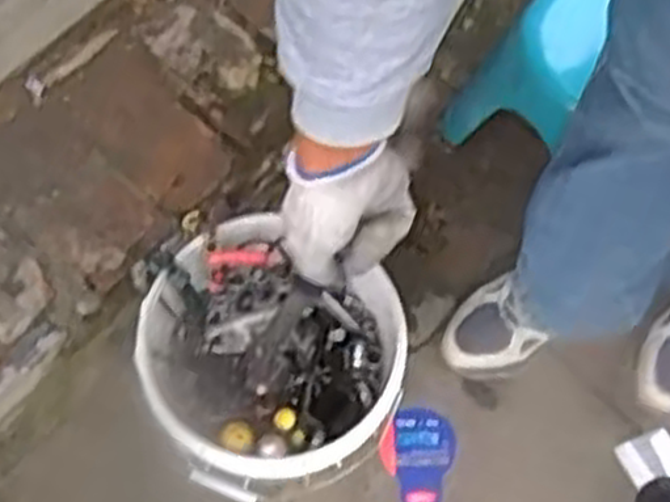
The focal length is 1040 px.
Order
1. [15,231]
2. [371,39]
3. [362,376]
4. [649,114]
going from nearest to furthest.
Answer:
[371,39] → [649,114] → [362,376] → [15,231]

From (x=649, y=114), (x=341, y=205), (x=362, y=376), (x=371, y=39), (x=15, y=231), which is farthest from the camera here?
(x=15, y=231)

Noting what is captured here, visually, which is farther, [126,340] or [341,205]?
[126,340]

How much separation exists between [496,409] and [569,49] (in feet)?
1.475

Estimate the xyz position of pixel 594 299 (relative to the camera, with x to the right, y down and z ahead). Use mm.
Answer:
(300, 56, 1201)

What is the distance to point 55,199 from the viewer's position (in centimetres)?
125.8

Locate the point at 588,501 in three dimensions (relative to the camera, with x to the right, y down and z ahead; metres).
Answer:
(0.313, 0.310, 1.285)

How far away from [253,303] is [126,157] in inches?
9.30

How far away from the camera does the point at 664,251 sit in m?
1.113

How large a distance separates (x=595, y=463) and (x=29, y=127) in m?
0.819

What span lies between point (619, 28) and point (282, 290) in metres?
0.530

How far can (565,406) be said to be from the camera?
129.9cm

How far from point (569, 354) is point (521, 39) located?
395 millimetres

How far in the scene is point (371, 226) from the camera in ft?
2.647

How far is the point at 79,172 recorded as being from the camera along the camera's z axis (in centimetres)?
127.1

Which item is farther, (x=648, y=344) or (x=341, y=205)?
(x=648, y=344)

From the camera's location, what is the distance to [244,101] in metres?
1.309

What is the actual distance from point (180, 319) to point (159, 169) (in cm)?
22.4

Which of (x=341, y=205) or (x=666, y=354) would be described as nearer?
(x=341, y=205)

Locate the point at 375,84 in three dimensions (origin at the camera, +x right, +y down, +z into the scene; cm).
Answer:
(2.5, -10.3, 64.3)

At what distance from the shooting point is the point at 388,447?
1283 millimetres

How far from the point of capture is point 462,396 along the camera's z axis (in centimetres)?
129.4

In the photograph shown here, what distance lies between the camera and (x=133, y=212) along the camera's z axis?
124.8 cm
